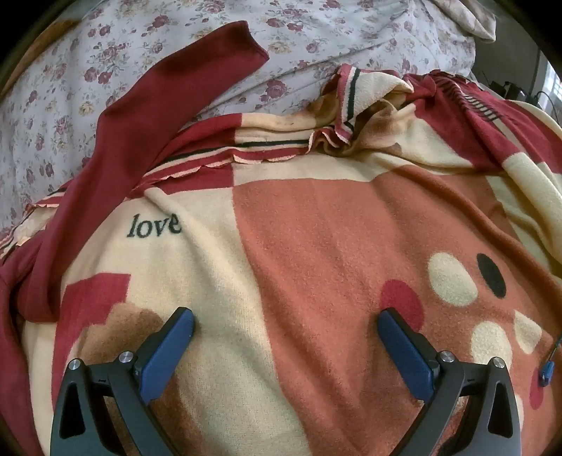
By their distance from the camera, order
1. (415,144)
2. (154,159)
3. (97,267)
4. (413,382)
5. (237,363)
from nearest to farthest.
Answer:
(413,382), (237,363), (97,267), (415,144), (154,159)

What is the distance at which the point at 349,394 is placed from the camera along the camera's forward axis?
0.07 meters

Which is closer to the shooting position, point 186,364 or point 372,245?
point 186,364

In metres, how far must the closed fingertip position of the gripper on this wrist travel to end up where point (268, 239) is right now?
0.04

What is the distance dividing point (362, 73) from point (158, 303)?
0.992 feet

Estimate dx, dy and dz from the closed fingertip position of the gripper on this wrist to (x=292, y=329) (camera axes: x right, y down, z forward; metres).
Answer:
(0.003, -0.001, -0.039)

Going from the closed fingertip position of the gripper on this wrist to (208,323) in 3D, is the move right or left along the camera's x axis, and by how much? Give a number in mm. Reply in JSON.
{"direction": "left", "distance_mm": 39}

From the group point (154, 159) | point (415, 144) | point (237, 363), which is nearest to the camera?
point (237, 363)

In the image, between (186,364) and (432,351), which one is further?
(186,364)

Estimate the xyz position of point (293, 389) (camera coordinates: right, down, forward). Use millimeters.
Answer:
(4, 58, 76)

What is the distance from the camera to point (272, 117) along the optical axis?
21.4 cm

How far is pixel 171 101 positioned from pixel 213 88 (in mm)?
47

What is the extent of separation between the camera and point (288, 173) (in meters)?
0.19

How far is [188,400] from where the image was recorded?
76 millimetres

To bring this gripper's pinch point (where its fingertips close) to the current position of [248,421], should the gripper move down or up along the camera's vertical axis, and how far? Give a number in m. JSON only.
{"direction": "down", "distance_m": 0.036}

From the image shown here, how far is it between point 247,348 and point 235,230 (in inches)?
2.89

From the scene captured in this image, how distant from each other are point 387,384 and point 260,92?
28.5cm

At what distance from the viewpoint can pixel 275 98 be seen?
211mm

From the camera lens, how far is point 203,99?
18.2cm

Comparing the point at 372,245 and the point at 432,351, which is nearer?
the point at 432,351

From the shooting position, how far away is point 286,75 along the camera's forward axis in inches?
7.81

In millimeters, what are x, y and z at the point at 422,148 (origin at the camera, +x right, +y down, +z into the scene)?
(136, -98, 163)

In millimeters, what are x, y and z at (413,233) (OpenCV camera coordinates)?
(92, -10, 134)

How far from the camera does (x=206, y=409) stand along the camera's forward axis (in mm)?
73

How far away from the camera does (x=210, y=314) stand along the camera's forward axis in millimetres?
104

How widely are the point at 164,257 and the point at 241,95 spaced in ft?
0.65
